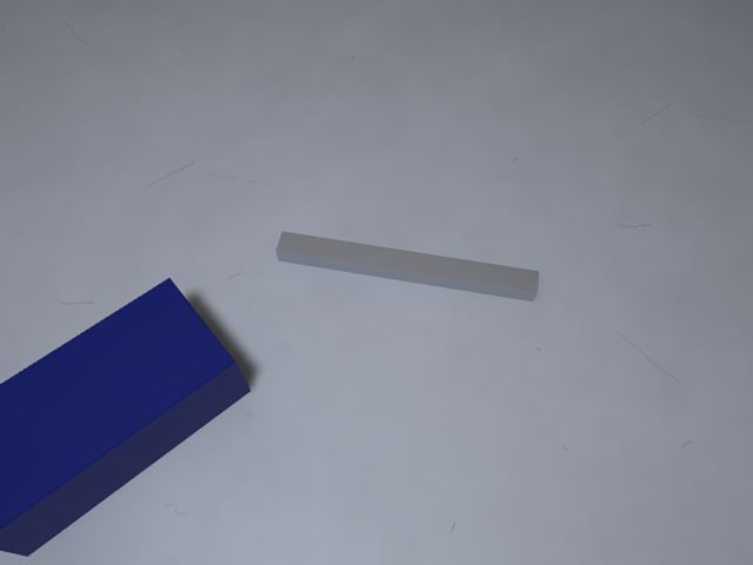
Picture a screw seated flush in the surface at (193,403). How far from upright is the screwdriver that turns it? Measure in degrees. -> 90
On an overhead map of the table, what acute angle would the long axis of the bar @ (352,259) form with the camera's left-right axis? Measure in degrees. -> 11
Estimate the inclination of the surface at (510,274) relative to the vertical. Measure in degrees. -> 90
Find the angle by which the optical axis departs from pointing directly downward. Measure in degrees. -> 31
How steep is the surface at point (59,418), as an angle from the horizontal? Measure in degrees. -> 0
